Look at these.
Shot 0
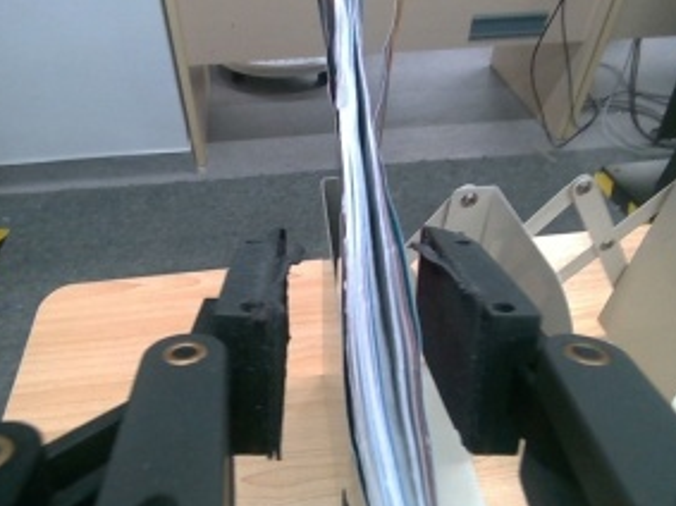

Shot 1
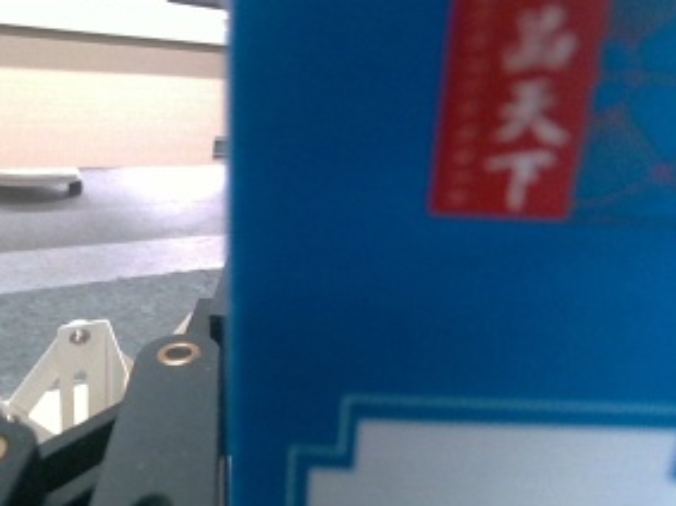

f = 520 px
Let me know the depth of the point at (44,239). 1.59 meters
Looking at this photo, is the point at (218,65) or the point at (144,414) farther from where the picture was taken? the point at (218,65)
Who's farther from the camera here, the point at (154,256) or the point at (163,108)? the point at (154,256)
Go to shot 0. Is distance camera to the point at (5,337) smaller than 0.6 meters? nope
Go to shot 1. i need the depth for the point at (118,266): 1.57 meters
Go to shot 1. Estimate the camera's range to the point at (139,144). 1.39 meters
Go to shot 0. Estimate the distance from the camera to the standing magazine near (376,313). 0.08 meters
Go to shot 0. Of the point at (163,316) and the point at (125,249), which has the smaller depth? the point at (163,316)
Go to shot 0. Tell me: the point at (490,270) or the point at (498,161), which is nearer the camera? the point at (490,270)
